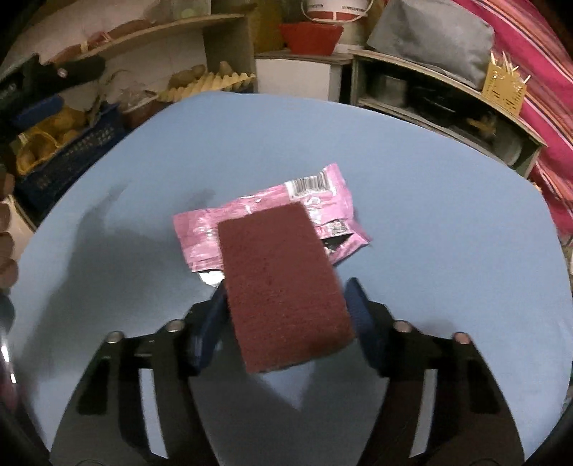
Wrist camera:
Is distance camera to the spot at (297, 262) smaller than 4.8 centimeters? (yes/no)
no

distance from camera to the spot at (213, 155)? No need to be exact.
It's roughly 21 centimeters from the lens.

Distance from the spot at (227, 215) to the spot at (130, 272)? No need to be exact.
My estimate is 9 centimeters.

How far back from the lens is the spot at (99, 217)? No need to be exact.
Approximately 17 centimeters.

